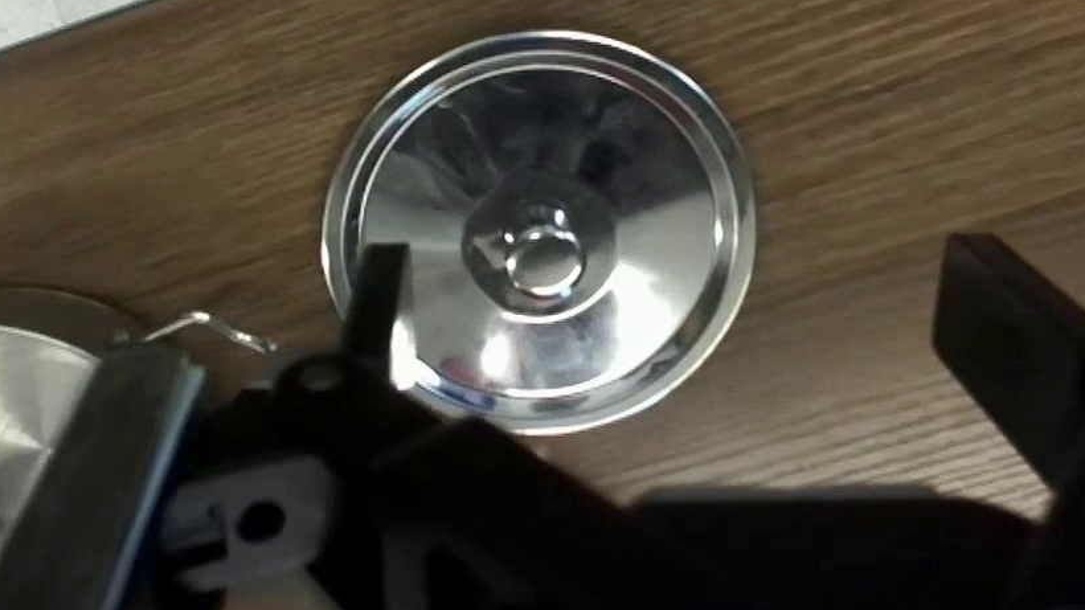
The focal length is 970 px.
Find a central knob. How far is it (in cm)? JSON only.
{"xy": [543, 249], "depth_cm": 22.2}
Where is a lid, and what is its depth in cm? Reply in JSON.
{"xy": [543, 163], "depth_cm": 21.6}
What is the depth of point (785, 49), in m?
0.212
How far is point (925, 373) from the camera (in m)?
0.239
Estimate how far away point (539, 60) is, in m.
0.209
